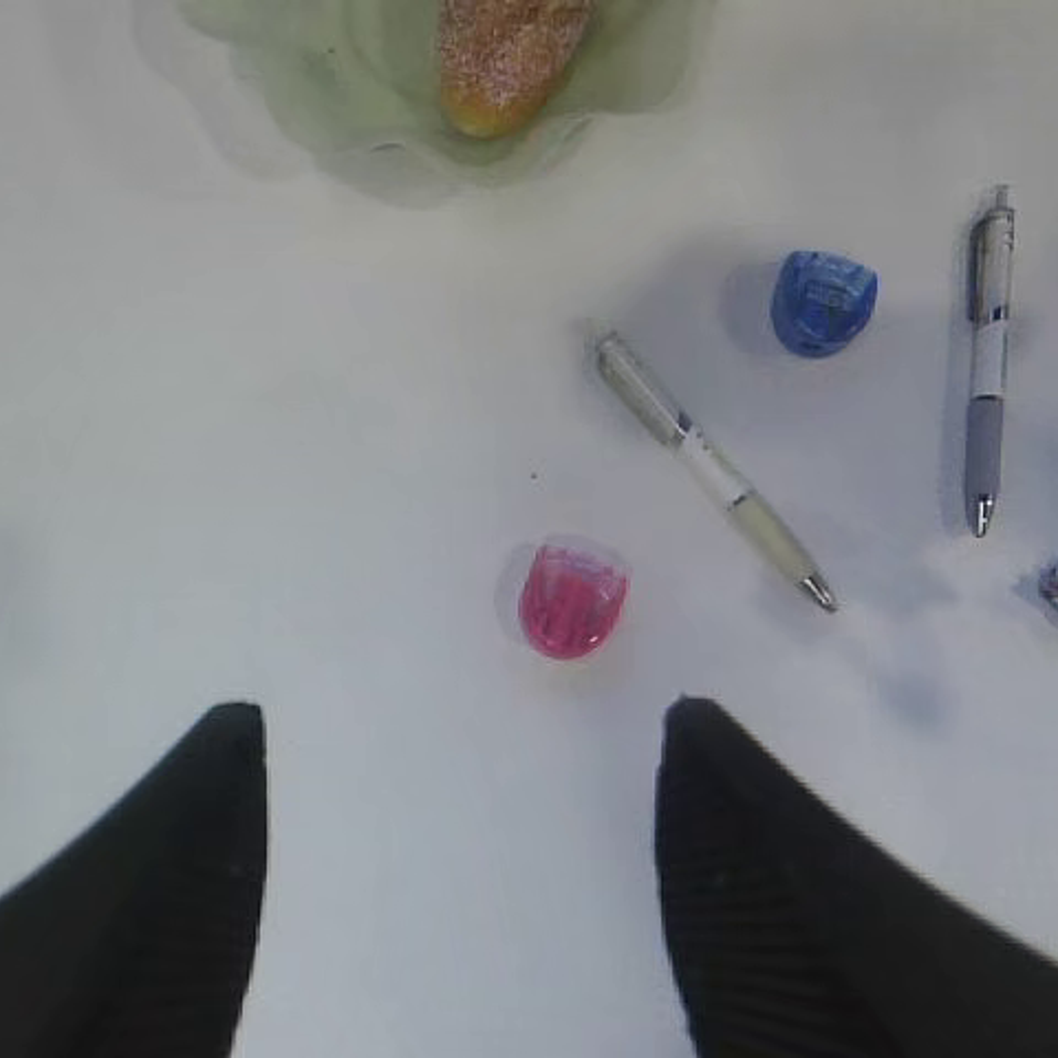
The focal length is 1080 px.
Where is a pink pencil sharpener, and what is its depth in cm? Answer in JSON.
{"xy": [576, 589], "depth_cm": 41.1}
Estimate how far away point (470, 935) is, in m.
0.397
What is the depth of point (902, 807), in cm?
40.5
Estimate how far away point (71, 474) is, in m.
0.437
